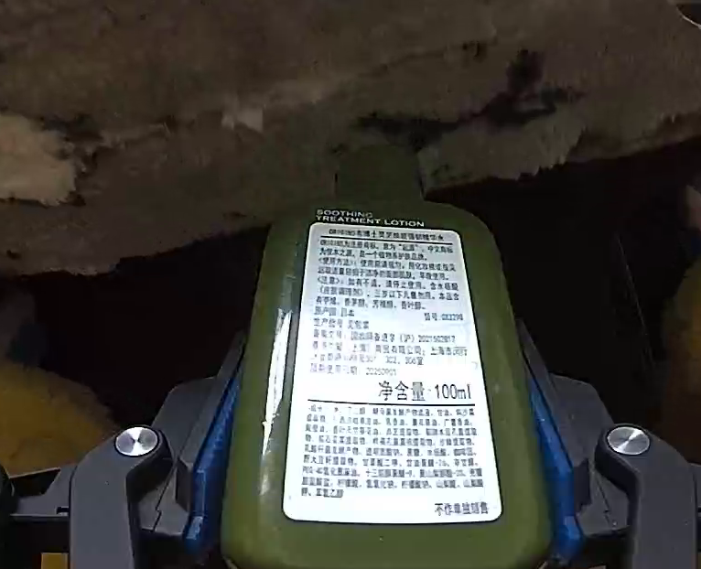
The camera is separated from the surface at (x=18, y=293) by 43.6 centimeters.
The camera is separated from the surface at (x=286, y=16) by 14.0 centimeters.
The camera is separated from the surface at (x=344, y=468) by 7.8 centimeters.
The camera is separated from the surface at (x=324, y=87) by 16.9 centimeters.
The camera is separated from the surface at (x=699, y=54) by 19.4 centimeters.
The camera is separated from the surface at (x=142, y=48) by 13.7 centimeters.
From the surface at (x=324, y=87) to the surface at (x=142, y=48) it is 5.9 centimeters.
